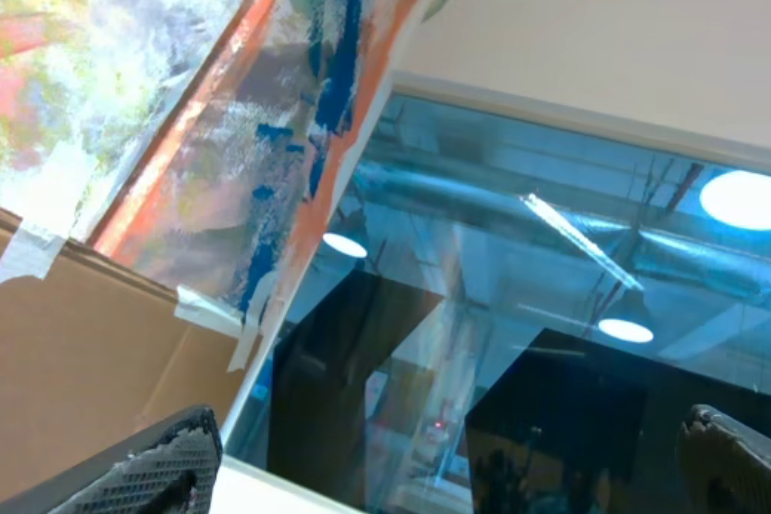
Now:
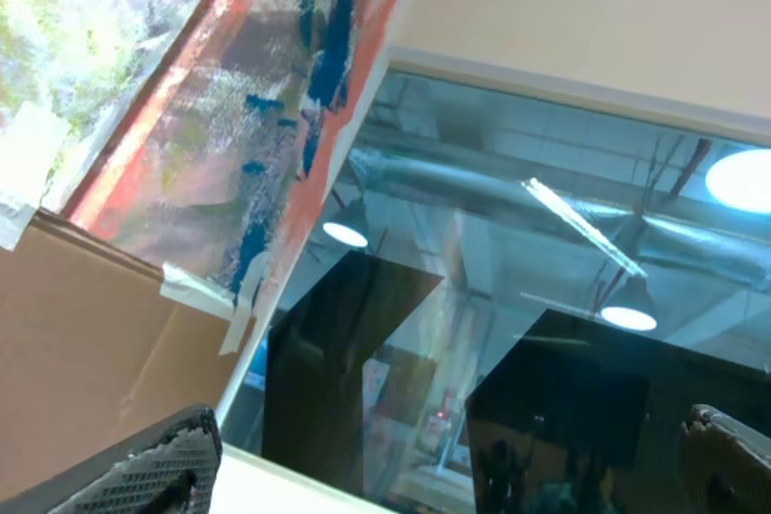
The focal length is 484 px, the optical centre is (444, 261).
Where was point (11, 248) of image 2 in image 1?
[42, 276]
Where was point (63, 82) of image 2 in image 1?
[93, 121]
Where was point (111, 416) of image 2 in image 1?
[130, 432]
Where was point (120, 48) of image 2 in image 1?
[145, 87]
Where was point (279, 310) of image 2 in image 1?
[284, 325]
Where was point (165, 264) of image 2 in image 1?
[179, 286]
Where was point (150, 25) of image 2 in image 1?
[172, 65]
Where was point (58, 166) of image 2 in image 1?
[86, 199]
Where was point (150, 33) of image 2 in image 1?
[172, 72]
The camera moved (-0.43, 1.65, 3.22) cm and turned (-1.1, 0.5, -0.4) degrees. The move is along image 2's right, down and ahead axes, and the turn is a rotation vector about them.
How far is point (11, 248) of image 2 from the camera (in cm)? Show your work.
Same point in image 1: (42, 276)
Lens distortion: small
With the camera's turn undone = (42, 276) rotated by (1.1, -0.5, 0.4) degrees = (35, 264)
Parallax in x = 35 - 11 = 24 px
Pixels from centre = 35 - 444 = -409 px
Depth = (focal length · move right - pixels from centre · move ahead) / parallax = (484 · (-0.43) - (-409) · 3.22) / 24 = (-208.12 - (-1316.98)) / 24 = 1108.86 / 24 = 46.2 cm
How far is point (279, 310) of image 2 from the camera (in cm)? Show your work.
Same point in image 1: (284, 325)
Lens distortion: small
With the camera's turn undone = (284, 325) rotated by (1.1, -0.5, 0.4) degrees = (279, 315)
Parallax in y = 315 - 310 = 5 px, too small to triangulate
Estimated depth ≈ 96.8 cm
